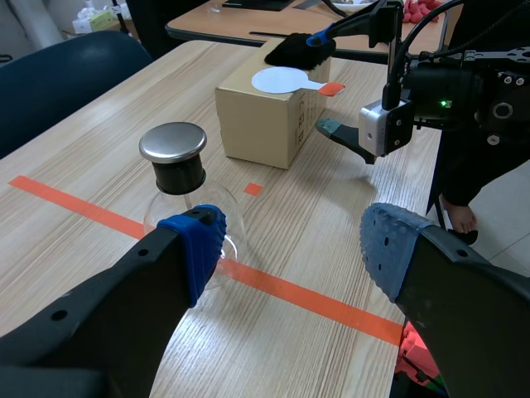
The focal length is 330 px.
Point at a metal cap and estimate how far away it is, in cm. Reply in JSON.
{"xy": [171, 143], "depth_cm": 23.6}
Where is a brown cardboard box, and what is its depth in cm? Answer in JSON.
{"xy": [266, 128], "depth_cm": 40.6}
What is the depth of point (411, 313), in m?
0.106
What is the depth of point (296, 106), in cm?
40.1
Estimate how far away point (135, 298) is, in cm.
8.5
